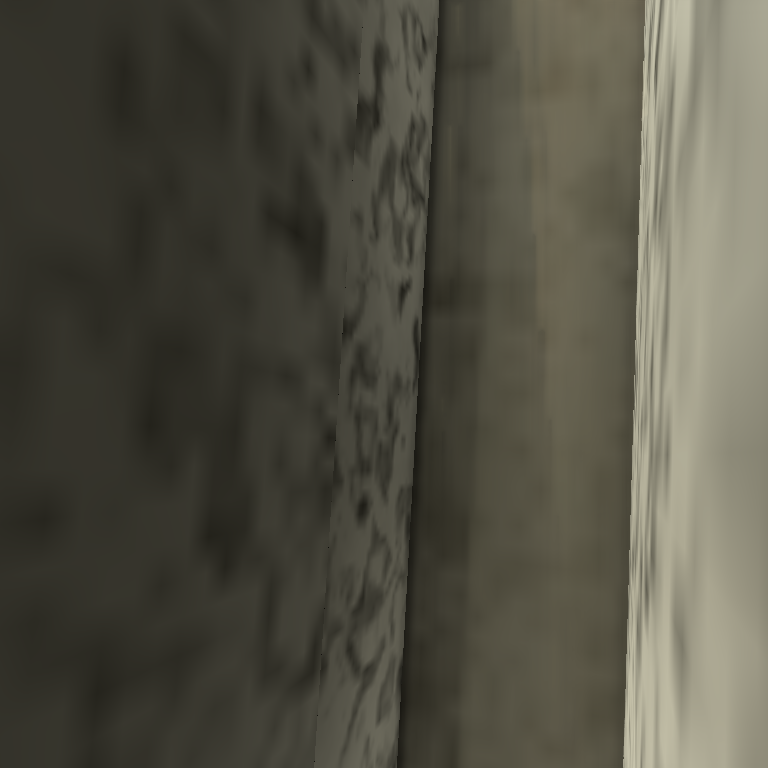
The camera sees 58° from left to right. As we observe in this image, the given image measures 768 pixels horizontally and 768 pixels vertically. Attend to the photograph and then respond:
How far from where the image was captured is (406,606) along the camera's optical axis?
15.52 inches

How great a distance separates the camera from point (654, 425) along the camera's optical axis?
0.147m

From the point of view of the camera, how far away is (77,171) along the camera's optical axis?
14.9cm

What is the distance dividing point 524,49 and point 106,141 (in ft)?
1.053

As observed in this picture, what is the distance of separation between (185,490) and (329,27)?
19.2 centimetres

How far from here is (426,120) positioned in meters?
0.406

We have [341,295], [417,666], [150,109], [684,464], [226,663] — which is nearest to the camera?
[684,464]

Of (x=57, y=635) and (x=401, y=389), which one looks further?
(x=401, y=389)

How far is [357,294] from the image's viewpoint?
30.8 centimetres

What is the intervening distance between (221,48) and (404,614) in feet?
1.002

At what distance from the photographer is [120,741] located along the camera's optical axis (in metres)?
0.167

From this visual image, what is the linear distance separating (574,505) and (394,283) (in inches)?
6.05

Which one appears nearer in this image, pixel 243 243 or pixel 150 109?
pixel 150 109

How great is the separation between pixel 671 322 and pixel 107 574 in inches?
5.29

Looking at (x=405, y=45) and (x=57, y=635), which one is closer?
(x=57, y=635)

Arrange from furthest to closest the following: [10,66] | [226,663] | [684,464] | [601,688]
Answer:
[601,688]
[226,663]
[10,66]
[684,464]

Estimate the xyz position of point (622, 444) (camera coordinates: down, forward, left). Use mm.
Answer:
(32, 365, -127)

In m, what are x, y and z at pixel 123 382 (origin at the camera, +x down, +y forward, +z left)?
(0.000, 0.165, 0.063)

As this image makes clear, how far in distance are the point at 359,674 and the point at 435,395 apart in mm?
157

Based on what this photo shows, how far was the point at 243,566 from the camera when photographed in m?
0.220

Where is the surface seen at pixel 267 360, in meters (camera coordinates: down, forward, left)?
(-0.008, 0.232, 0.039)

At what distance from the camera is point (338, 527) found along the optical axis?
0.295 metres

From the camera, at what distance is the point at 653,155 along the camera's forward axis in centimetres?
19.7
